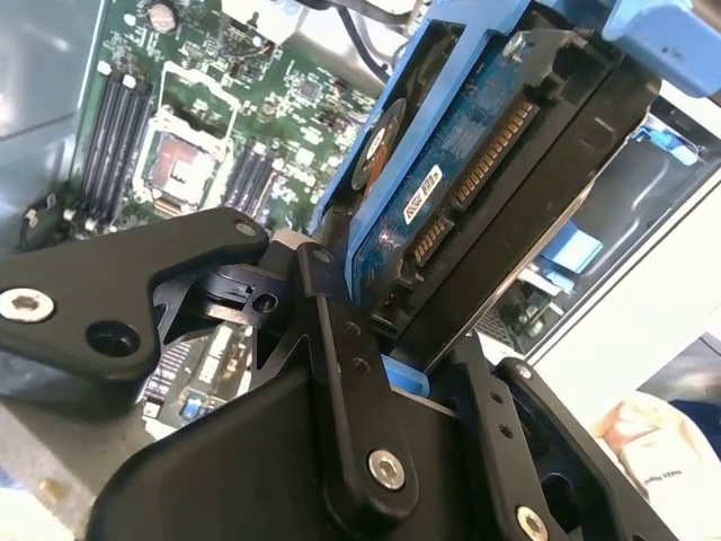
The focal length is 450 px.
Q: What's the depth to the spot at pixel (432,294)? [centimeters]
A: 10.5 centimeters or so.
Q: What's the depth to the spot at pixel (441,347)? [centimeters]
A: 11.0 centimeters or so.
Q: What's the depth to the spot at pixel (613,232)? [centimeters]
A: 31.5 centimeters or so.
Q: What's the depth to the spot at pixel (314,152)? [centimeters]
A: 41.9 centimeters or so.
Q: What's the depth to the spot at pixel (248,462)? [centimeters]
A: 6.4 centimeters or so.
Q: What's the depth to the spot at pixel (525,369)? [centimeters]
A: 12.1 centimeters or so.
